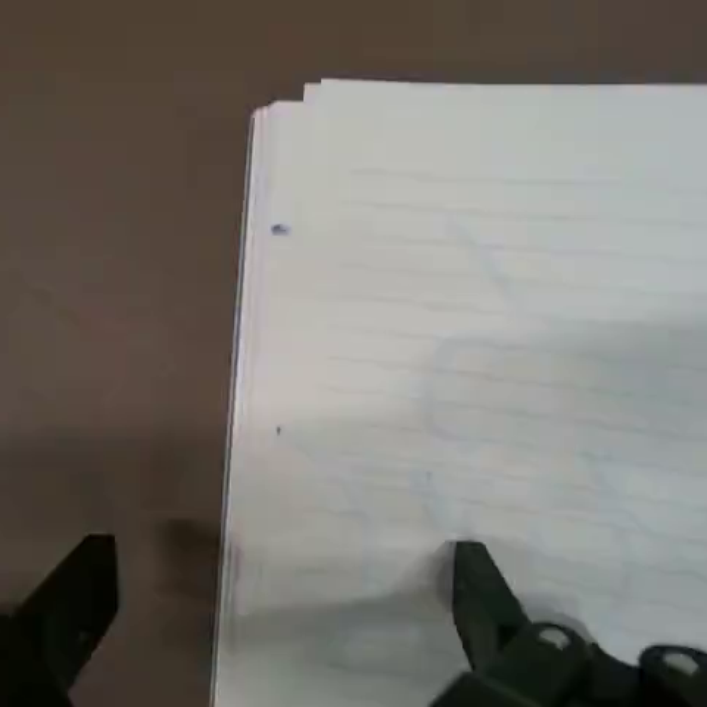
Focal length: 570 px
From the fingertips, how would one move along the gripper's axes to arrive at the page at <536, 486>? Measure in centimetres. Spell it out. right six centimetres, up two centimetres and back one centimetre
